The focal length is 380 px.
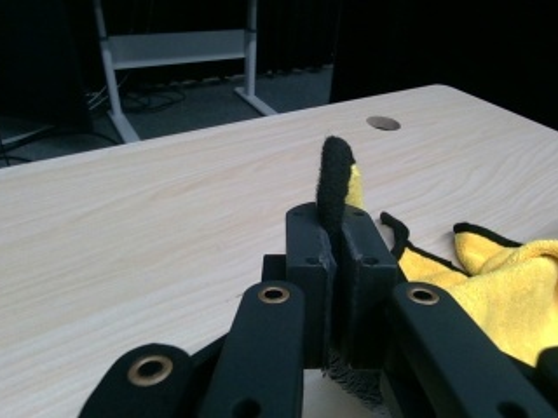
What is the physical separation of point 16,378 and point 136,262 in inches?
4.14

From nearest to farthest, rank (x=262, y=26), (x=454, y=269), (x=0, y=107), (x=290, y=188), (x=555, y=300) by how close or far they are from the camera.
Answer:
(x=555, y=300)
(x=454, y=269)
(x=290, y=188)
(x=0, y=107)
(x=262, y=26)

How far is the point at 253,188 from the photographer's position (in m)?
0.391

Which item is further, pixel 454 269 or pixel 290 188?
pixel 290 188

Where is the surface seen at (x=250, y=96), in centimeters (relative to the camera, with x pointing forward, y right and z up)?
(219.7, -16.4, 65.1)

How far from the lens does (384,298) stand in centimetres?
7.8

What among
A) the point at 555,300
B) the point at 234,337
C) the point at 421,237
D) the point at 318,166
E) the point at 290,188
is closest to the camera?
the point at 234,337

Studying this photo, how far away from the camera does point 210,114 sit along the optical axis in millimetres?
2054

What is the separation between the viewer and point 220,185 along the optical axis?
392mm

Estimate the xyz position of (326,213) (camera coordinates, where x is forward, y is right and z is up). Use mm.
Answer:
(97, 12, -1)

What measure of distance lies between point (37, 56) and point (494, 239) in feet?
5.492

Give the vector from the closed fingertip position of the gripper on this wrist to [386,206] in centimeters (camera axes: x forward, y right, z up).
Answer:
(27.0, 9.6, 1.0)

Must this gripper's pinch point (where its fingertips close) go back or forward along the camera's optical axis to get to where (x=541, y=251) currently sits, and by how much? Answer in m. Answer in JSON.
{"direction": "forward", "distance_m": 0.137}

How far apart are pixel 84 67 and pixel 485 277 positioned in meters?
2.246

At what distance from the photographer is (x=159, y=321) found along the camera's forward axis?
0.851ft

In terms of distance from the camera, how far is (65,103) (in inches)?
61.28

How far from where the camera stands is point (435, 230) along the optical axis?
357 mm

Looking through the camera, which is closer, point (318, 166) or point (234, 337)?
point (234, 337)

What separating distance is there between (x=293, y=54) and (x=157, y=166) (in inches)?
99.46

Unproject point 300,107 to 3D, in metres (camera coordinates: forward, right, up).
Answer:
(2.243, 0.132, 0.605)

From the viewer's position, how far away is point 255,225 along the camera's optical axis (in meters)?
0.345

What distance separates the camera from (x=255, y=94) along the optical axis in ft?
7.620

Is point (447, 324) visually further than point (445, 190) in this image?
No

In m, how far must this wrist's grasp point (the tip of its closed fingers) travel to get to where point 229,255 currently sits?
0.210

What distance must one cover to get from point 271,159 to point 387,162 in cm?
14.2

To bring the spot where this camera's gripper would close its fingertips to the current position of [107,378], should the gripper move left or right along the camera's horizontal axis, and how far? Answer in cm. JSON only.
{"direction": "left", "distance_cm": 3.8}

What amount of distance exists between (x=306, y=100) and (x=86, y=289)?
2.209 metres
